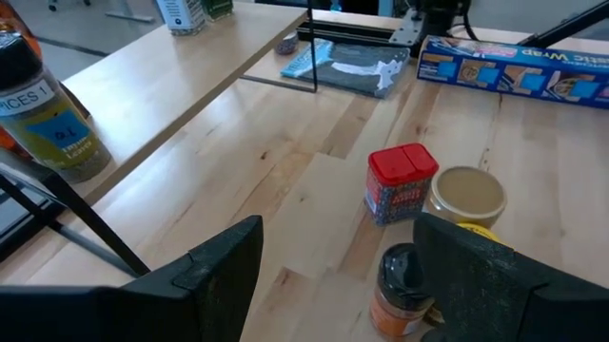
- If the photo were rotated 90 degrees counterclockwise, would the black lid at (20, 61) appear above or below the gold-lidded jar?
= below
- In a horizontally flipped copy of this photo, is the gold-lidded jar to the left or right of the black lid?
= left
